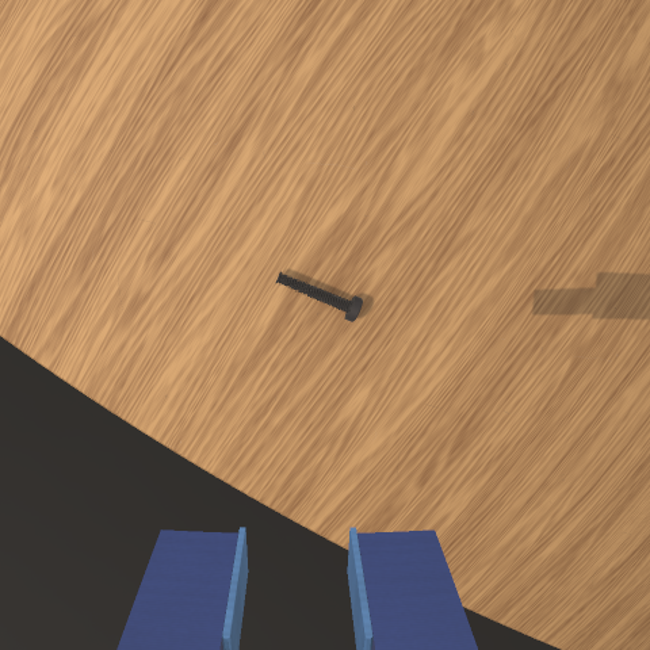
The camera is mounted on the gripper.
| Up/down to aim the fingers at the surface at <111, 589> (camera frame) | down |
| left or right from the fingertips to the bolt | right |
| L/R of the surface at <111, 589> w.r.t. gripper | left |
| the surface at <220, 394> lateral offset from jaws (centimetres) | left 3.7 |
